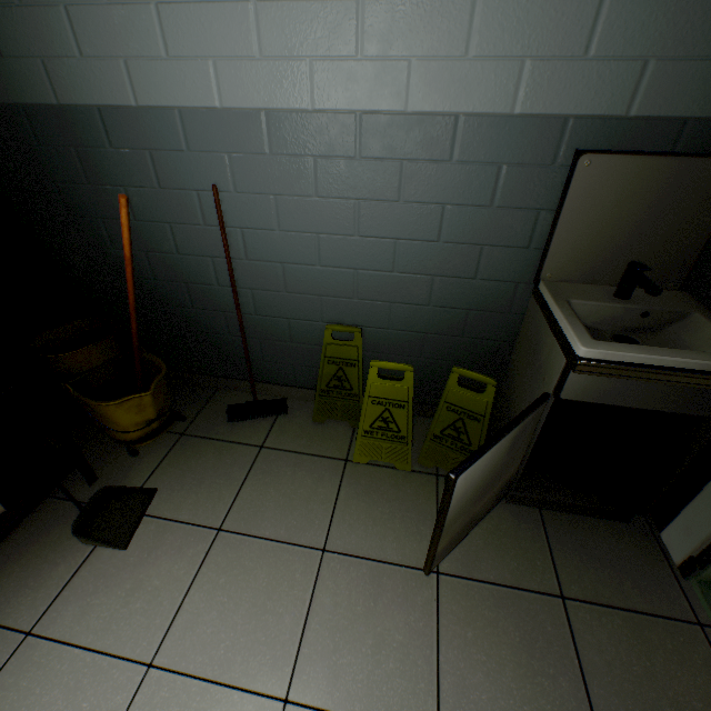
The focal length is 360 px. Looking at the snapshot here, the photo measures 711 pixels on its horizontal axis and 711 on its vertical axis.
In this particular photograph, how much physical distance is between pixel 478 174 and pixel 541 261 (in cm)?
48

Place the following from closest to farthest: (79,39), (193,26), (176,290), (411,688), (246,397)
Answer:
(411,688) → (193,26) → (79,39) → (176,290) → (246,397)

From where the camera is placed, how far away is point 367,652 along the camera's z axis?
1.29 m

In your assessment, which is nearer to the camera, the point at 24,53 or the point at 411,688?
the point at 411,688

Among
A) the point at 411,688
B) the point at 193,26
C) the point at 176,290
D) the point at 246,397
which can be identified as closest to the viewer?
the point at 411,688

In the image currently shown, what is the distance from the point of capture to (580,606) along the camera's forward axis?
56.1 inches

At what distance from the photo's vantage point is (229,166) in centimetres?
165

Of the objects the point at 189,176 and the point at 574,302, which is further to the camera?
the point at 189,176

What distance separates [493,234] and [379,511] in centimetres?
141

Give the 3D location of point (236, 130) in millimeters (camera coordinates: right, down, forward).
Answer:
(-524, -986, 1559)

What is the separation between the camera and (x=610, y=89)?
127 cm

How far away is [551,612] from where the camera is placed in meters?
1.40

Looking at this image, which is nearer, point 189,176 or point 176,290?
point 189,176

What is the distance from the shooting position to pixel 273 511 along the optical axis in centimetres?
173

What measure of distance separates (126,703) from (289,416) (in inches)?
54.2

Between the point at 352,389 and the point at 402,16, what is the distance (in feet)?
5.39

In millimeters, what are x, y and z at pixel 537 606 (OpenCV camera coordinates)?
(726, 1002, 1422)

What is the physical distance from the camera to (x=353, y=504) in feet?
5.81

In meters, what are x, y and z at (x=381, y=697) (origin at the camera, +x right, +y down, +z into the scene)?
(0.09, 1.15, 1.20)

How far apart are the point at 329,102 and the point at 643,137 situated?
3.95 ft

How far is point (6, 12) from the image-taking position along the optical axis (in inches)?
57.7

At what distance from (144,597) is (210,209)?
68.6 inches

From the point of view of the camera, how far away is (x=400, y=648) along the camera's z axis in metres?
1.30
